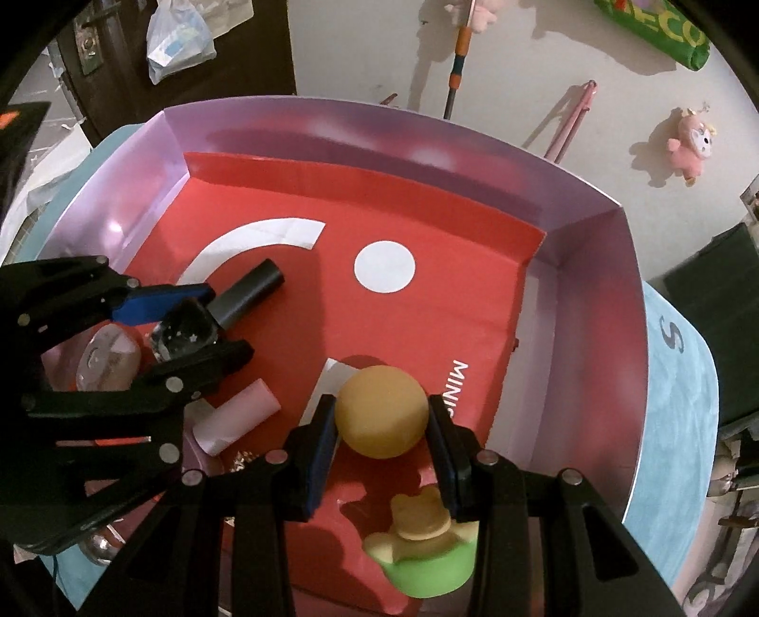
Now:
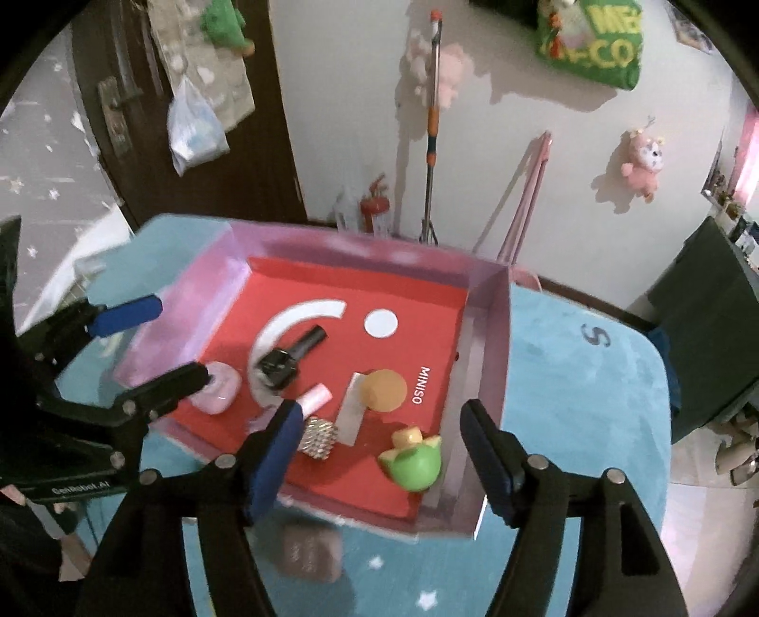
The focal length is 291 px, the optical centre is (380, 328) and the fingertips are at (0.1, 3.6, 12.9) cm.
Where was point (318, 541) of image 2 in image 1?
out of view
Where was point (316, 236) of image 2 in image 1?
[292, 114]
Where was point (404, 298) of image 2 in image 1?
[428, 226]
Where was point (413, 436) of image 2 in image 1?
[434, 515]
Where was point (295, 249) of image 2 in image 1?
[256, 138]
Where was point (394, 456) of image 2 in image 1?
[397, 554]
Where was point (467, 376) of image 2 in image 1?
[526, 381]
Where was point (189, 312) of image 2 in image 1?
[90, 236]
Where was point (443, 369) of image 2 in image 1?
[491, 367]
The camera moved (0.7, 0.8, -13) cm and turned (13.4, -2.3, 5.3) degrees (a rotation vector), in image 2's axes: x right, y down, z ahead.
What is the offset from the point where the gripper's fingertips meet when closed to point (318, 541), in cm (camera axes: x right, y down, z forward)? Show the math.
Same point in image 1: out of view, so can't triangulate
Depth ≈ 16.5 cm
Right of the camera ≈ -4.5 cm
Down from the camera ≈ 15.3 cm
From the fingertips = (right, down, depth) - fingertips = (-4.5, 15.3, 16.5) - (0.1, 3.6, 12.9) = (-4.6, 11.7, 3.6) cm
Would closing now pinch that exact spot? no
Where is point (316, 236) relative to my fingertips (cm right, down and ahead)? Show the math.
Same point in image 1: (292, 114)
Lens distortion: too large to triangulate
Depth ≈ 28.2 cm
Right of the camera ≈ -6.5 cm
Down from the camera ≈ -9.5 cm
From the fingertips = (right, down, depth) - fingertips = (-6.5, -9.5, 28.2) - (0.1, 3.6, 12.9) = (-6.6, -13.1, 15.3) cm
Would closing now pinch that exact spot? no
